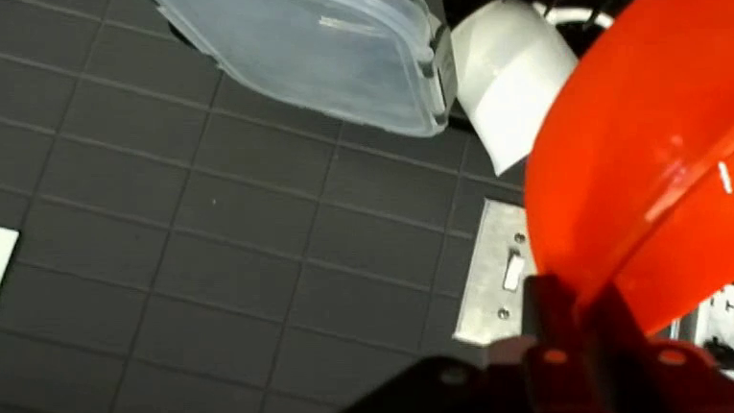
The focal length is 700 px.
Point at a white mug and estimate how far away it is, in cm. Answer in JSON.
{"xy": [511, 77], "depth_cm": 44.7}
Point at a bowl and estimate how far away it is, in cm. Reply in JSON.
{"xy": [723, 113], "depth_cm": 14.6}
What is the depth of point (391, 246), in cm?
53.2
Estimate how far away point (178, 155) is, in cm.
52.0
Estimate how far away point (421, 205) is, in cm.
53.9
